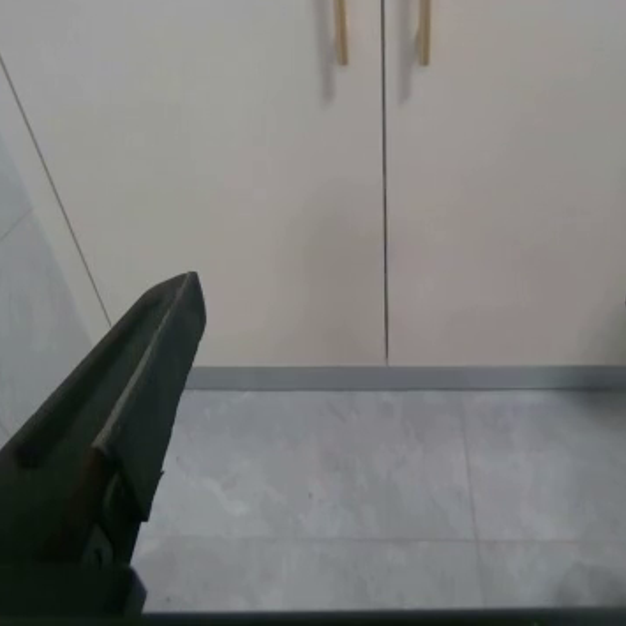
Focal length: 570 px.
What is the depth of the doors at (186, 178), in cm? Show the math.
True size ≈ 39.0 cm
Edge pixels: (53, 178), (381, 178)
Size in pixels = 381 - 53 = 328 px
Distance from the camera = focal length × true size / size in pixels = 570 × 39.0 / 328 = 67.8 cm
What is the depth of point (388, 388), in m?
1.004
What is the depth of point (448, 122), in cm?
64.1
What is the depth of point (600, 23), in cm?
57.1
